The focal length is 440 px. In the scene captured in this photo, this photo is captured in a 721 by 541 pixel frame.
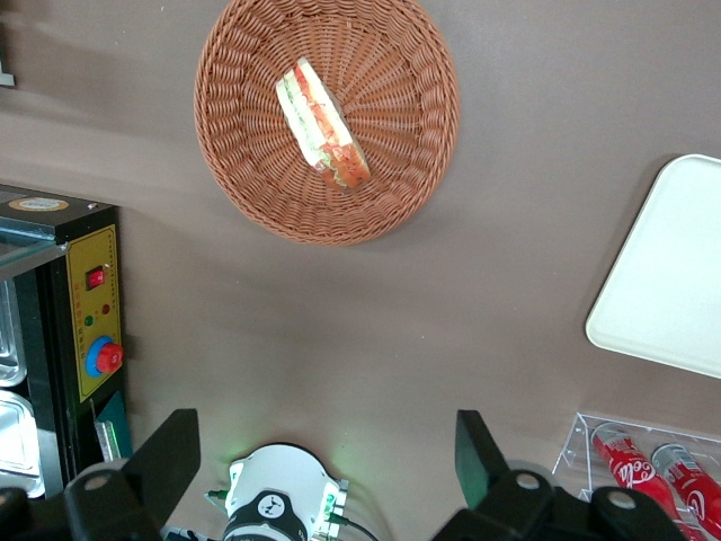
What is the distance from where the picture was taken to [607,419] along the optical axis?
25.57 inches

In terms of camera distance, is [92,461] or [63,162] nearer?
[63,162]

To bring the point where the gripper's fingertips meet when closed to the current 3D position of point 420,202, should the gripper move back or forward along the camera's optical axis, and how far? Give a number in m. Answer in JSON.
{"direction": "forward", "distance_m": 0.340}

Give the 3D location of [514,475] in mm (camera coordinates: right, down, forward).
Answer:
(37, 49, 107)

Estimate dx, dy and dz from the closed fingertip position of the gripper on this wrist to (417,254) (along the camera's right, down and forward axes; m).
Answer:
(0.084, -0.082, 0.420)

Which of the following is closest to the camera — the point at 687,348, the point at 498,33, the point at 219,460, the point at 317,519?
the point at 498,33

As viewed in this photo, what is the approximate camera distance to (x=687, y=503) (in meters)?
0.59

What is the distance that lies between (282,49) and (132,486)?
0.50 m

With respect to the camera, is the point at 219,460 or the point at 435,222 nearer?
the point at 435,222

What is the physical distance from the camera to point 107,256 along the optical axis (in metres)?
0.59

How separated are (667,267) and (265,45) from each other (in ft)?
1.86

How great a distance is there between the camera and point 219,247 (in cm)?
60.7

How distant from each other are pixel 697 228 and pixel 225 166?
0.58 metres

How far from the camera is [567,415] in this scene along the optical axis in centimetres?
65.4

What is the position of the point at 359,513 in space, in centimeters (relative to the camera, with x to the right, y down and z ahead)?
(-0.6, 41.6, 76.5)

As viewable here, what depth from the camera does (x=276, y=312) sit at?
2.087 feet

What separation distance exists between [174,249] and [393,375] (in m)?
0.37

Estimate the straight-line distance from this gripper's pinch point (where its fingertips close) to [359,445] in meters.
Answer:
0.59

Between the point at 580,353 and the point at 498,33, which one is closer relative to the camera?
the point at 498,33

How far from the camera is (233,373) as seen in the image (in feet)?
2.24

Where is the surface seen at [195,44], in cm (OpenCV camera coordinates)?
(-20.0, -27.6, 51.6)

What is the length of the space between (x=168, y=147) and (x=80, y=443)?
1.381 feet

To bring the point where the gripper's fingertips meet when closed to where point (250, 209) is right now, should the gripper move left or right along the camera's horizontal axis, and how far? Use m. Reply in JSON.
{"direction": "left", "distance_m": 0.122}

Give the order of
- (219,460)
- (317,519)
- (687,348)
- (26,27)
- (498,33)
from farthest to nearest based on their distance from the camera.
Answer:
(219,460) > (317,519) > (687,348) > (26,27) > (498,33)

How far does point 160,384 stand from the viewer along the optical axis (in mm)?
703

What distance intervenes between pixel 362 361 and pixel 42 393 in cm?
41.7

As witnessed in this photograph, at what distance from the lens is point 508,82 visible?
19.66 inches
